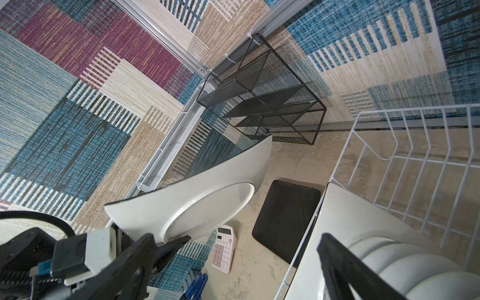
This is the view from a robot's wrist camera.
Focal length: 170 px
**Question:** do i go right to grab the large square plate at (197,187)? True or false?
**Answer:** false

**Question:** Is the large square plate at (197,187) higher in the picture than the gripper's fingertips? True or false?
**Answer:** true

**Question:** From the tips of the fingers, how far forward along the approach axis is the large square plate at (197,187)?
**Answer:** around 99 mm

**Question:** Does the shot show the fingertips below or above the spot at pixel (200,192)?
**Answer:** below

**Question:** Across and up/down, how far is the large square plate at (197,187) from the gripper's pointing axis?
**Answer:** left 45 mm, then down 42 mm

